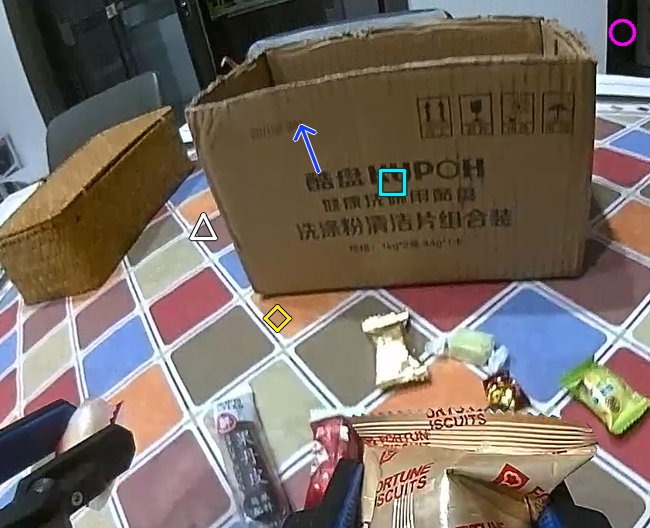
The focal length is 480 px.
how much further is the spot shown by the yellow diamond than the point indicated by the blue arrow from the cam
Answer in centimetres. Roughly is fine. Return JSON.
{"answer_cm": 8}

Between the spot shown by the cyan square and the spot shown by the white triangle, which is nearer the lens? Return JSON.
{"answer": "spot shown by the cyan square"}

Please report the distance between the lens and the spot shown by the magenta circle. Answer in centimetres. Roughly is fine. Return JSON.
{"answer_cm": 271}

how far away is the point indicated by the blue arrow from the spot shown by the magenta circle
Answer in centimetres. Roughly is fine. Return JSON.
{"answer_cm": 363}

